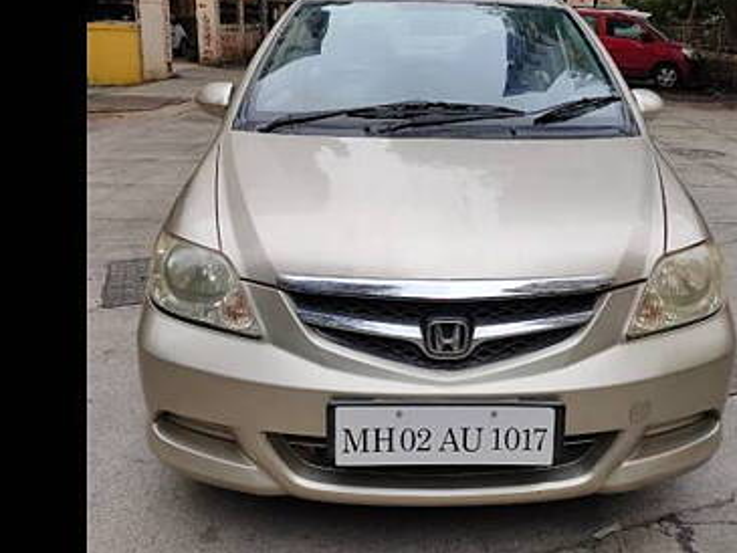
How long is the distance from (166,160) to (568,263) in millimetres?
6411

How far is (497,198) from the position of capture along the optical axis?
202 cm

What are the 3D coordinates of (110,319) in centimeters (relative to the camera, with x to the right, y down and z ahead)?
(-116, 19, 381)

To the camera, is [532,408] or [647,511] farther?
[647,511]

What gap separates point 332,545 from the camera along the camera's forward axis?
84.0 inches

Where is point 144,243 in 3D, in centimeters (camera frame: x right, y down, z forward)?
(-135, -21, 505)

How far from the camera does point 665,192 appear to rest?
2.18 m

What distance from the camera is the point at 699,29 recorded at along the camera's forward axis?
1713 centimetres

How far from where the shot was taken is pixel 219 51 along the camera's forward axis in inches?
701

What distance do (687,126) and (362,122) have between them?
9373mm

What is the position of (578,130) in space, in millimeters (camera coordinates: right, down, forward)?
(662, -461, 2474)

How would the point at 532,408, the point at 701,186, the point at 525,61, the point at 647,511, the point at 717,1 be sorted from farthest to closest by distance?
the point at 717,1 → the point at 701,186 → the point at 525,61 → the point at 647,511 → the point at 532,408

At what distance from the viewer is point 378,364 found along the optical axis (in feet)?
5.95

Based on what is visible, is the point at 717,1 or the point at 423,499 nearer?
the point at 423,499

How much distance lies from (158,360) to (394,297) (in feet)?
1.94

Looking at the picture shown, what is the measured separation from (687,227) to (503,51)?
109 cm

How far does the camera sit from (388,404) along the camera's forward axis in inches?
70.3

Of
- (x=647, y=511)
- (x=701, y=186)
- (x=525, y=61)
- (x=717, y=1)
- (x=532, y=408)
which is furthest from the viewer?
(x=717, y=1)

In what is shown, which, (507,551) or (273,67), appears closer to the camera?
(507,551)

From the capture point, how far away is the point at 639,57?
582 inches

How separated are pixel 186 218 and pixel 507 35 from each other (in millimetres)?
1446

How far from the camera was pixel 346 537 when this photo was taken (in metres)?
2.16

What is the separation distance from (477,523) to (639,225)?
895 mm
